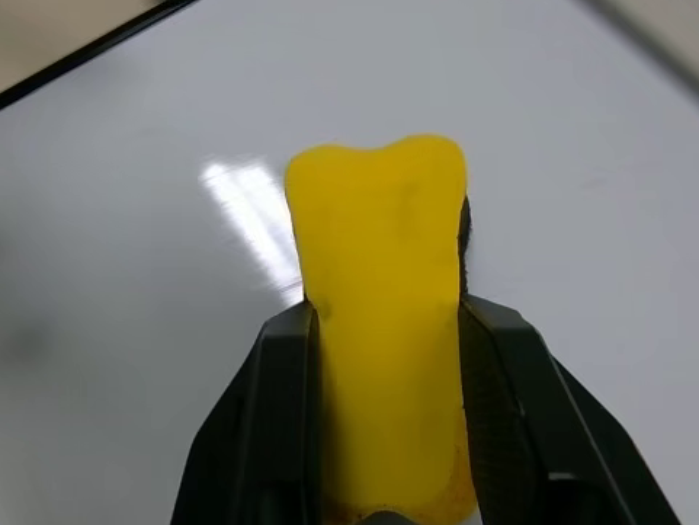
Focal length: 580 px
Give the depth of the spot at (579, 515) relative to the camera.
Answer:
The spot at (579, 515) appears at a camera distance of 0.063 m.
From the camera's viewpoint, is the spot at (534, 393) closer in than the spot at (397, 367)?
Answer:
Yes
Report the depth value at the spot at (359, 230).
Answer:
The distance from the camera to the spot at (359, 230) comes out to 0.105 m.
